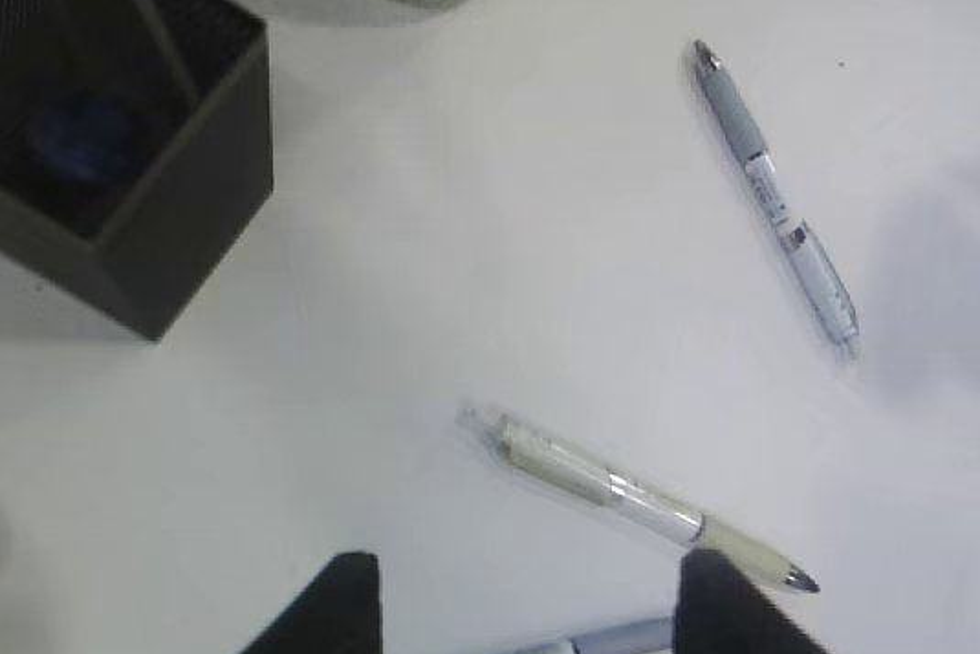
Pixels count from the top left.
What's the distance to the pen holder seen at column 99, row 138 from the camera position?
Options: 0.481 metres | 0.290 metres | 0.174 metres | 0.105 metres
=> 0.290 metres
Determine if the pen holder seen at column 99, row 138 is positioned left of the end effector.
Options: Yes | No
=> Yes
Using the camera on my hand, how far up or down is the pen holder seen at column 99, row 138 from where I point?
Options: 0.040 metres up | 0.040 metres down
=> 0.040 metres up
